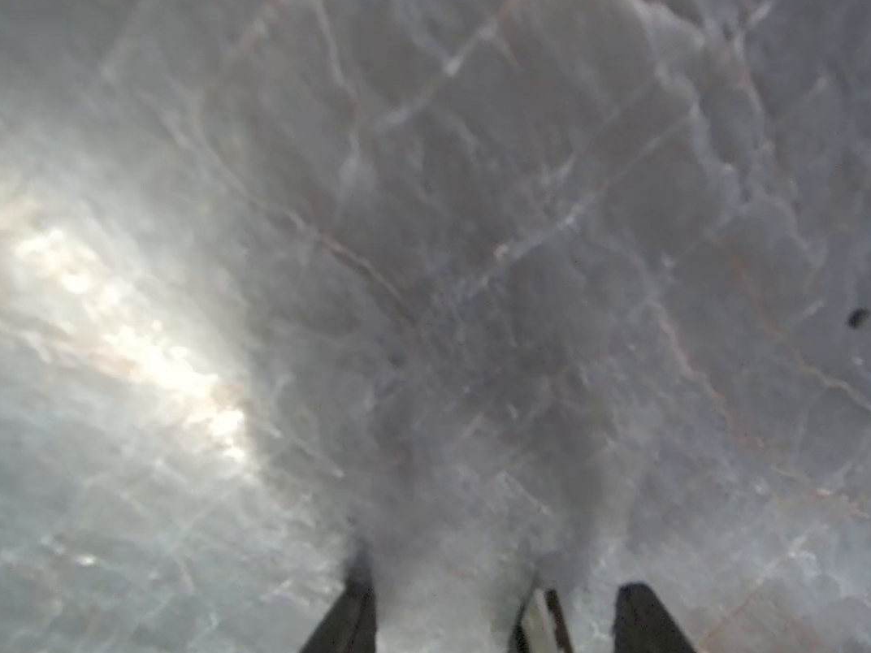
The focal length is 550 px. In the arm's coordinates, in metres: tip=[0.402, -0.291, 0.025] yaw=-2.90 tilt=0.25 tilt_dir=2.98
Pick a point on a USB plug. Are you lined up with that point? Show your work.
USB plug: at (540, 640)
Spot straight below the gripper: (476, 582)
Gap right in the image ≈ 0.010 m
Gap up in the image ≈ -0.006 m
Image right, in the arm's axes = (cos(yaw), sin(yaw)) = (cos(-2.90), sin(-2.90)) = (-0.971, -0.239)
Image up, in the arm's axes = (-sin(yaw), cos(yaw)) = (0.239, -0.971)
Move = gap right × image right + gap up × image up = 0.010 × (-0.971, -0.239) + (-0.006) × (0.239, -0.971) = (-0.011, 0.003) m
Target = tip + move = (0.402, -0.291) + (-0.011, 0.003) = (0.391, -0.288) m
Distance to move = √((-0.011)² + 0.003²) = 0.011 m
Lined up (within 0.02 m)? 0.011 < 0.02, so yes
